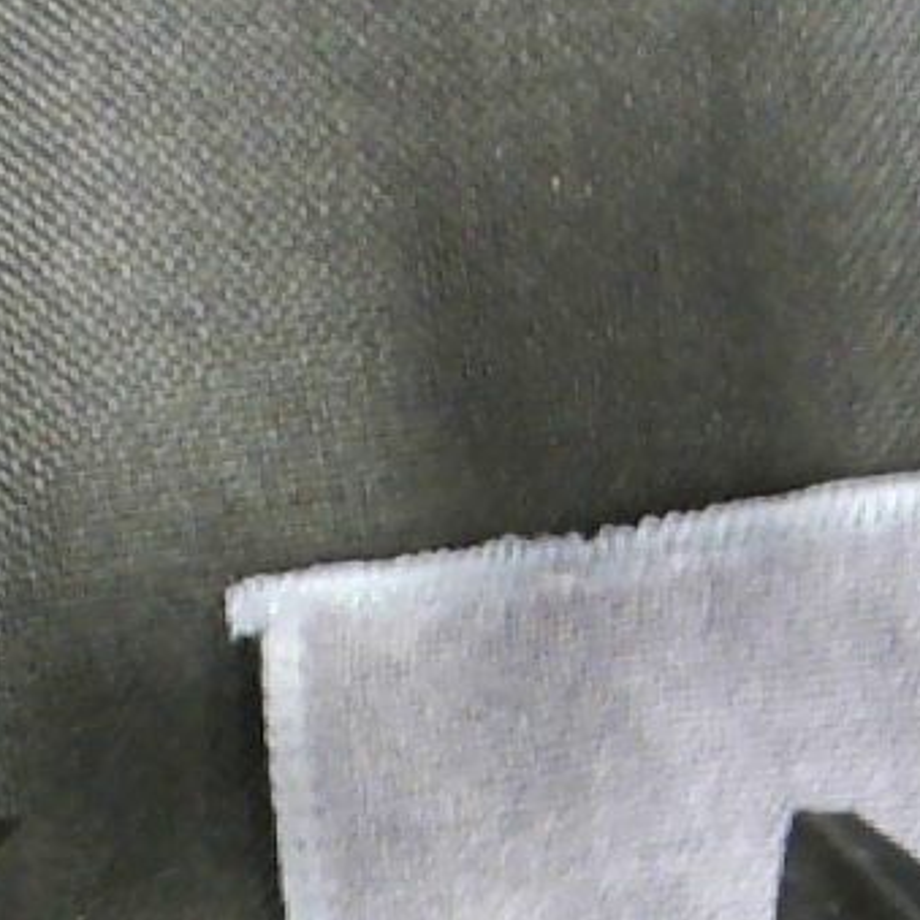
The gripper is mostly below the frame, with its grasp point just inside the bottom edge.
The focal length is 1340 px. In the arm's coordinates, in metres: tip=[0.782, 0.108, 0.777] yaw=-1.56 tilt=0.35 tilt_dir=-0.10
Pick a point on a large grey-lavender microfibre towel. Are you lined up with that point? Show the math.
Large grey-lavender microfibre towel: at (546, 747)
Going straight down, the gripper lands at: (393, 825)
Error right in the image ≈ 0.017 m
Error up in the image ≈ 0.010 m
Image right, in the arm's axes = (cos(yaw), sin(yaw)) = (cos(-1.56), sin(-1.56)) = (0.011, -1.000)
Image up, in the arm's axes = (-sin(yaw), cos(yaw)) = (1.000, 0.011)
Move = error right × image right + error up × image up = 0.017 × (0.011, -1.000) + 0.010 × (1.000, 0.011) = (0.010, -0.017) m
New position = tip + move = (0.782, 0.108) + (0.010, -0.017) = (0.792, 0.091) m
Distance to move = √(0.010² + (-0.017)²) = 0.01972 m
Lined up (within 0.02 m)? 0.01972 < 0.02, so yes
